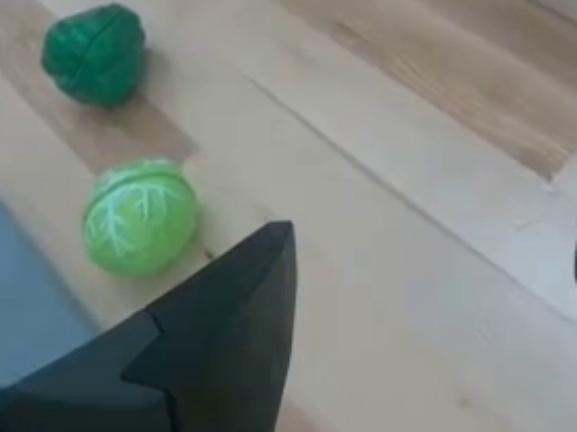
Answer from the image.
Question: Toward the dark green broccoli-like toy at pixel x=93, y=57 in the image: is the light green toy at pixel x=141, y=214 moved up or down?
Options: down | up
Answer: up

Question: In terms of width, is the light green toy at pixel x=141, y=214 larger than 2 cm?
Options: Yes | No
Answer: Yes

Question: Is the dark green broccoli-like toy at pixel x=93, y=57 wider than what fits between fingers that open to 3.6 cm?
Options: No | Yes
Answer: Yes

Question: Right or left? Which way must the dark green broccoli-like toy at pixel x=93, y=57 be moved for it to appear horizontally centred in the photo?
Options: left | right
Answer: right

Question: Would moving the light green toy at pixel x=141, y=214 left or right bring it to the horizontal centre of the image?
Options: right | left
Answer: right

